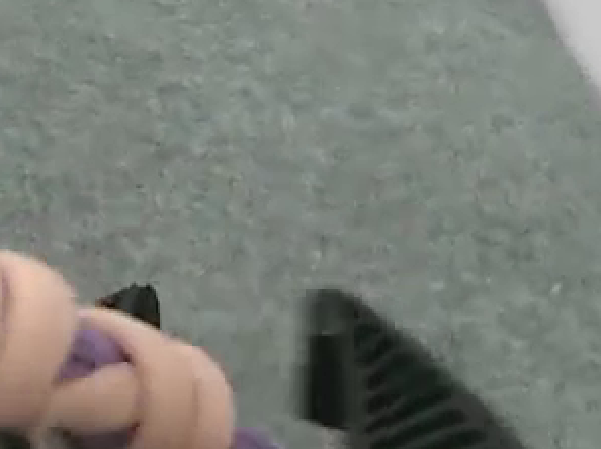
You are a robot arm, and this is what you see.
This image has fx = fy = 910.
[INFO] nearest pick (the surface at (537,308), the surface at (361,11)): the surface at (537,308)
[INFO] depth to the surface at (260,409): 32.0 centimetres
[INFO] the surface at (41,49) distance from lens: 38.7 centimetres
[INFO] the surface at (591,389) camera range: 40.4 centimetres
[INFO] distance camera to the surface at (215,118): 40.8 centimetres
